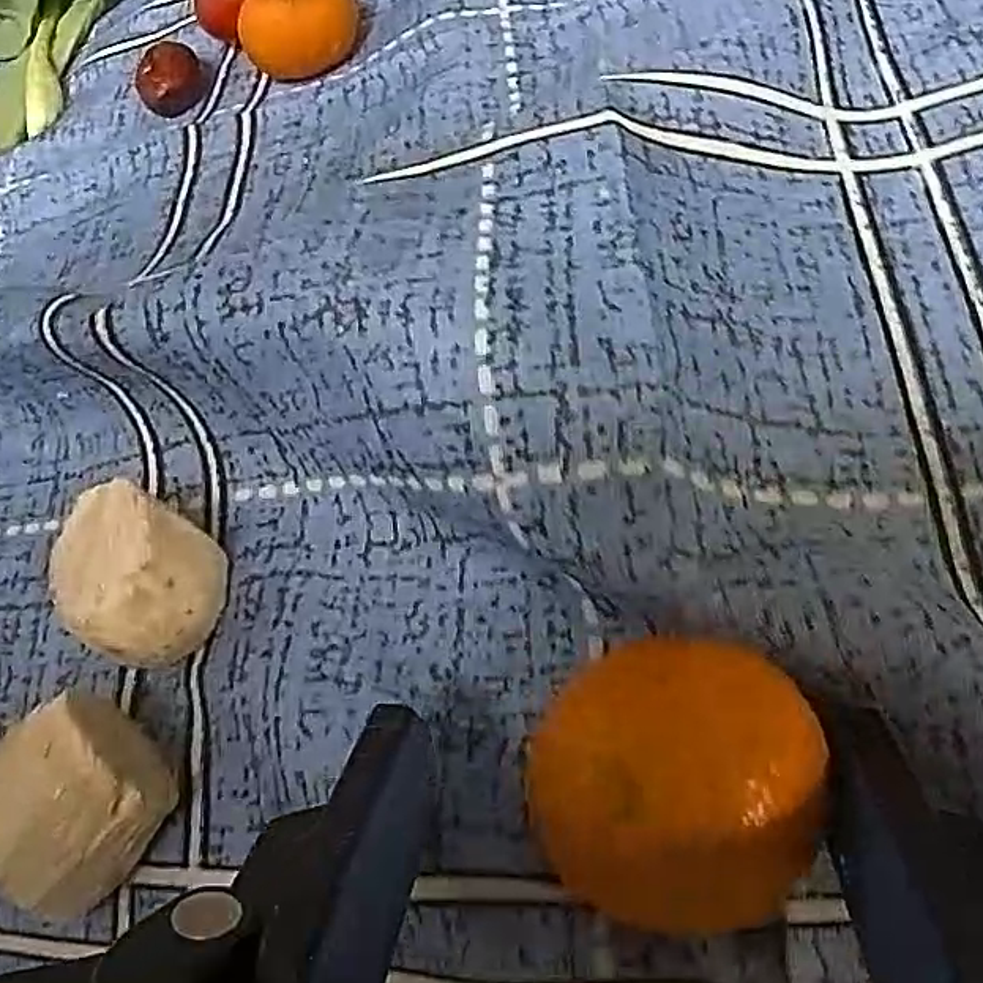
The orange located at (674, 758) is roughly 0.03 m across.
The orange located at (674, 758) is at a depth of 0.10 m.
